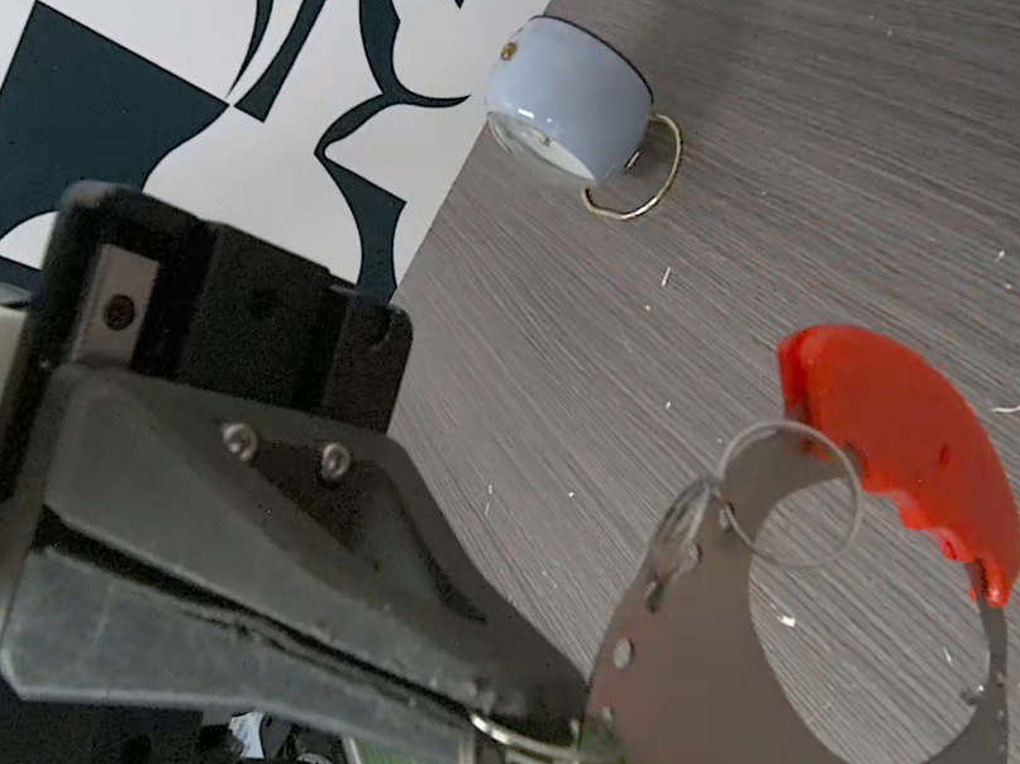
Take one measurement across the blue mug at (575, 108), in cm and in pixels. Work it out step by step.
Actual size ≈ 11.7 cm
Edge pixels: (500, 52), (672, 181)
Apparent size = √((672 - 500)² + (181 - 52)²) = 215 px
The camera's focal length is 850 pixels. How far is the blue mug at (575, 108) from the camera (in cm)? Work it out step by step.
Depth = focal length · actual size / apparent size = 850 · 11.7 / 215 = 46.3 cm
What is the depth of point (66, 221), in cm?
14.3
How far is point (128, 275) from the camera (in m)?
0.147
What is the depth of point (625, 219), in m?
0.487
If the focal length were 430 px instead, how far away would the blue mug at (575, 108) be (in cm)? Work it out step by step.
Depth = focal length · actual size / apparent size = 430 · 11.7 / 215 = 23.4 cm
